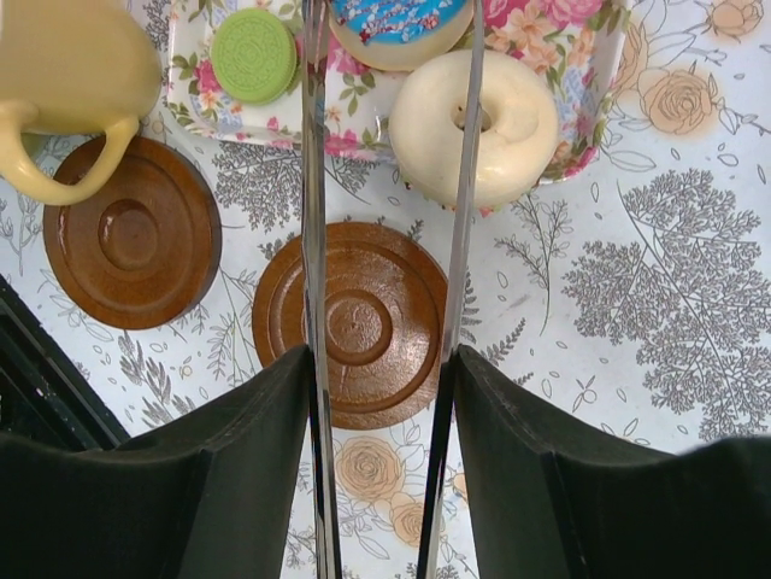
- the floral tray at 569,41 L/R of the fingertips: right
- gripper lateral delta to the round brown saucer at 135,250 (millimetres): left by 142
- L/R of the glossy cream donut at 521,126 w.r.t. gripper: right
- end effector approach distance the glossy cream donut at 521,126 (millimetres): 87
